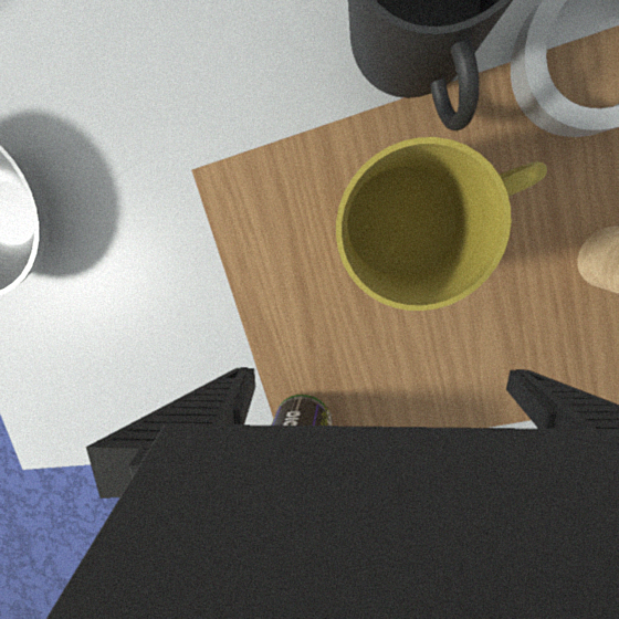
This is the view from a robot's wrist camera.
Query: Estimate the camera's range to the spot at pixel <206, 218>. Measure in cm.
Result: Somewhere near 32.0 cm.
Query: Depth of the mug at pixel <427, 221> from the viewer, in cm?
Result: 29.3 cm, roughly.
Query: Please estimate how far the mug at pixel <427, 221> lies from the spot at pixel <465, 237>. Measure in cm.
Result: About 4.3 cm apart.
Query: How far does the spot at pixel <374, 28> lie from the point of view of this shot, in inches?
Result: The depth is 7.7 in.
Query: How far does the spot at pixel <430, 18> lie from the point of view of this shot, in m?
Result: Its depth is about 0.259 m.
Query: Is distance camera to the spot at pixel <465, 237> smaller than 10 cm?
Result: No
